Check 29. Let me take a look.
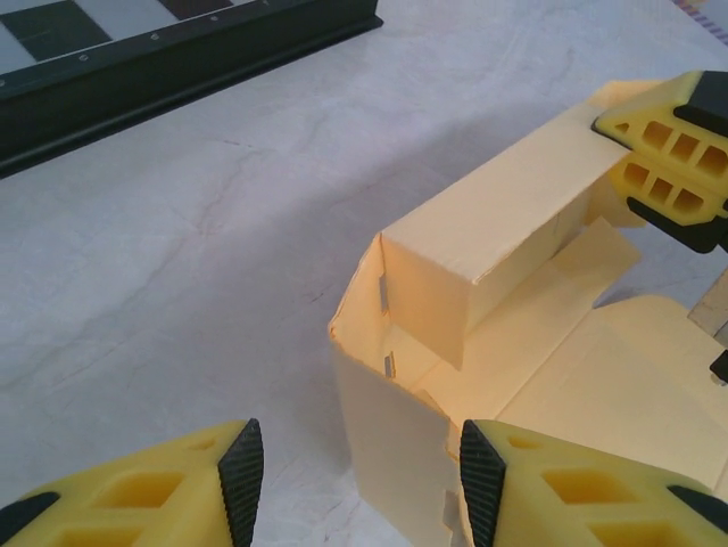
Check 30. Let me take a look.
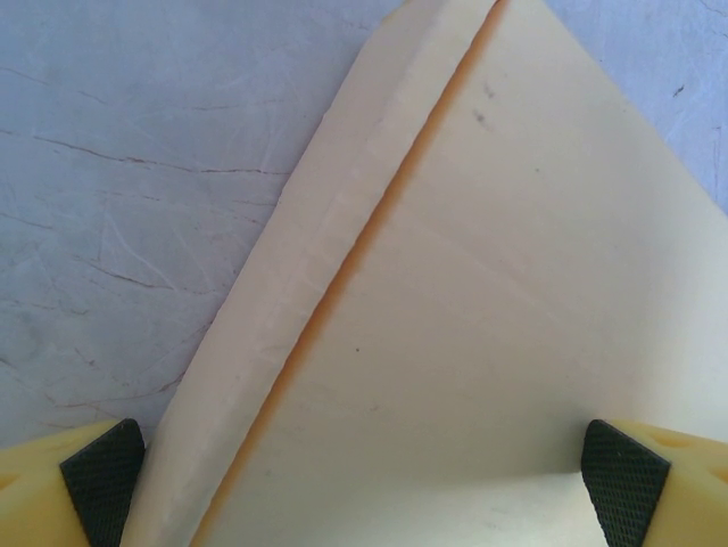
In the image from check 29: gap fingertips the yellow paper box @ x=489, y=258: 7.3 cm
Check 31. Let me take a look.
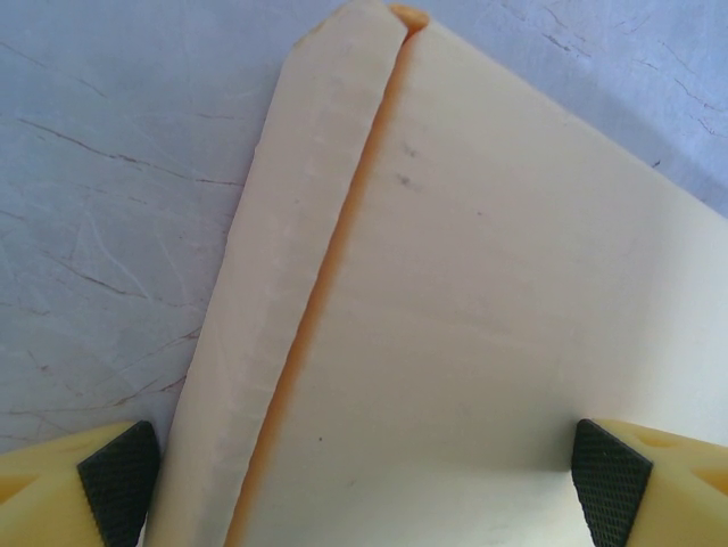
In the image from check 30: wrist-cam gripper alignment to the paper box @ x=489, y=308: 2.5 cm to the right, then 2.9 cm up
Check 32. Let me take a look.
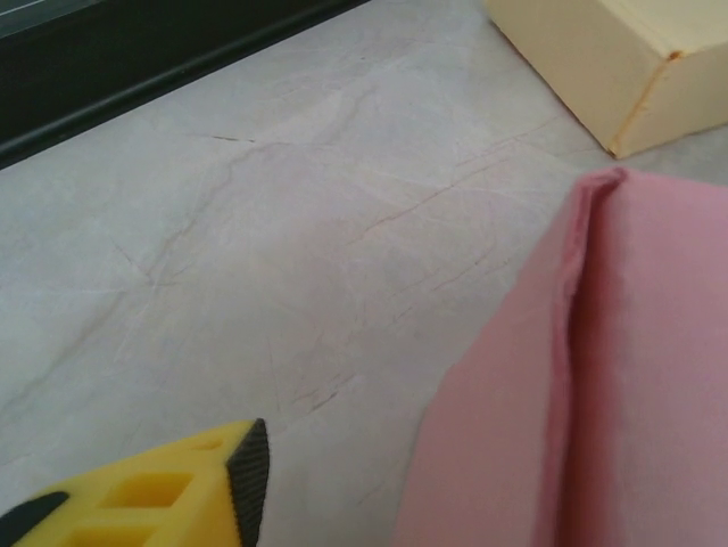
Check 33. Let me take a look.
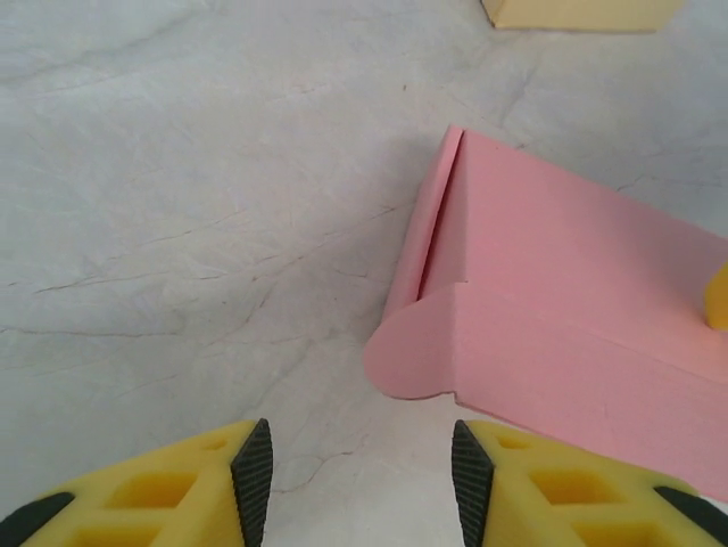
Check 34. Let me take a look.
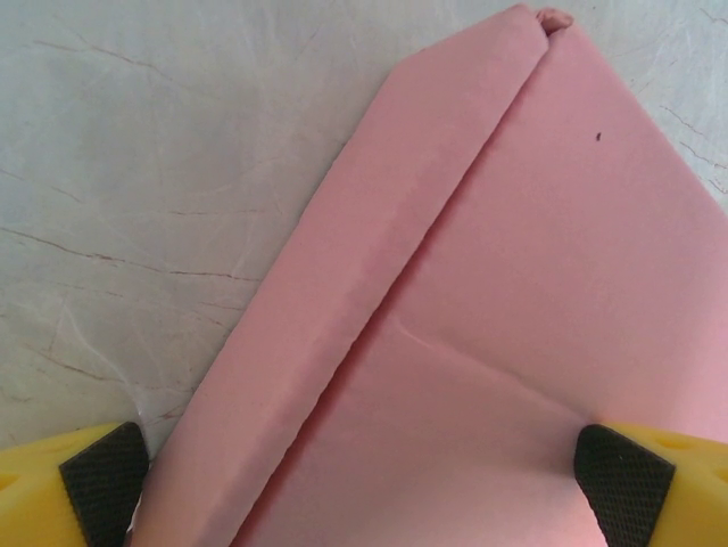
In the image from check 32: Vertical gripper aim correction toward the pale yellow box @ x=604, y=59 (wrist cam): up
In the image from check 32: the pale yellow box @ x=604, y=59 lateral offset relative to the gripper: 8.8 cm to the right
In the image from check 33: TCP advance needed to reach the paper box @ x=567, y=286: 6.2 cm
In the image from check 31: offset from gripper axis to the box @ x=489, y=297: 2.7 cm to the right, then 2.7 cm up
